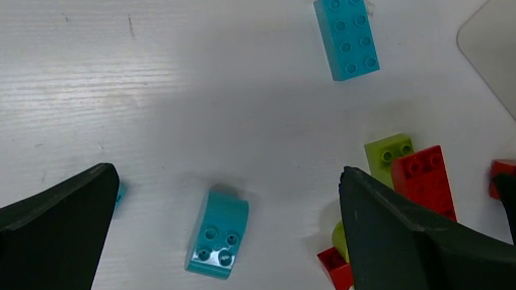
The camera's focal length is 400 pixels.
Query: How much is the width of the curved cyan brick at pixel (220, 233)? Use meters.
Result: 0.036
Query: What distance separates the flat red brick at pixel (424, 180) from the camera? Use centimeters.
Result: 27.4
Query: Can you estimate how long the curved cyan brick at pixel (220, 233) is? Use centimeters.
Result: 6.1
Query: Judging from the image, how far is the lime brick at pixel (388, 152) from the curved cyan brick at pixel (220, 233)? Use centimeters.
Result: 14.2
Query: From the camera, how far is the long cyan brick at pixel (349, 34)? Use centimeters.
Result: 29.2
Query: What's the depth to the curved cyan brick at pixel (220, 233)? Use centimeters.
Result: 28.2
